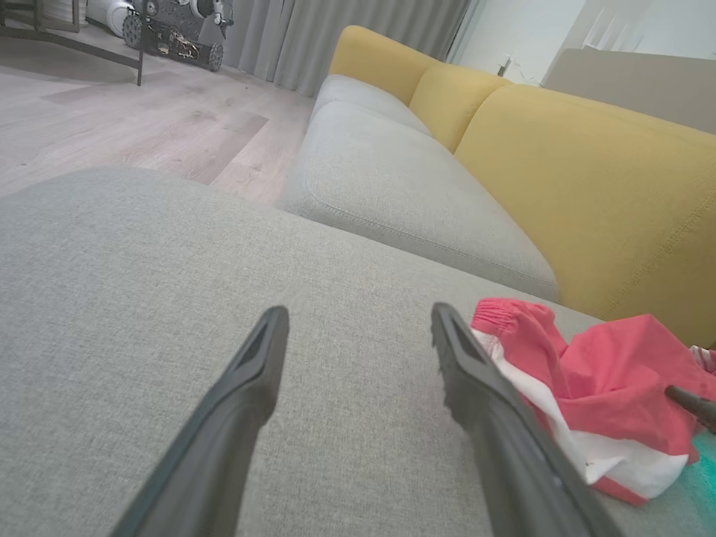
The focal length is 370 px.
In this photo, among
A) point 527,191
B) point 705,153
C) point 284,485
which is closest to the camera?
point 284,485

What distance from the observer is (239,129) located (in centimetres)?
185.3

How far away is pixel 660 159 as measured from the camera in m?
0.656

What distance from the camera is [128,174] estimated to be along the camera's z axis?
15.57 inches

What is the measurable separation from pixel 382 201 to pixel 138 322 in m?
0.486

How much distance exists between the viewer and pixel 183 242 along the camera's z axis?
0.304 meters

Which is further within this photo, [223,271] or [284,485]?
[223,271]

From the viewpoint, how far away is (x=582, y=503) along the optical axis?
0.052 metres

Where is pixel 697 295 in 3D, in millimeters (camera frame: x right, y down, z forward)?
(607, 48, 630)

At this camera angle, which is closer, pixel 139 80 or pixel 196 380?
pixel 196 380

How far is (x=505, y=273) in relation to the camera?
66.0 cm

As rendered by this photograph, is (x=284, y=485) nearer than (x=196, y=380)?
Yes

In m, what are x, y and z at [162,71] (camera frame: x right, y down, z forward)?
(-1.203, -1.210, 2.251)

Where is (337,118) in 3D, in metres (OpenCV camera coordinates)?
(-0.062, -0.456, 1.128)

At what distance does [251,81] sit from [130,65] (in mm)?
1355

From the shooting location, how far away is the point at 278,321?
0.324 ft

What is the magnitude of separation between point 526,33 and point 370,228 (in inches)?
78.90

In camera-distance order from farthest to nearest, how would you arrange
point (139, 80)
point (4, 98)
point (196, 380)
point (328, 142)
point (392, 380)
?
point (139, 80) → point (4, 98) → point (328, 142) → point (392, 380) → point (196, 380)

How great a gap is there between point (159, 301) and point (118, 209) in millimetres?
135

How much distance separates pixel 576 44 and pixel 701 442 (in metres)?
1.826

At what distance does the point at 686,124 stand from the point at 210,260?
125.2 centimetres

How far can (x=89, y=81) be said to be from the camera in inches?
64.42

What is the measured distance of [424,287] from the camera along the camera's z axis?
0.379m
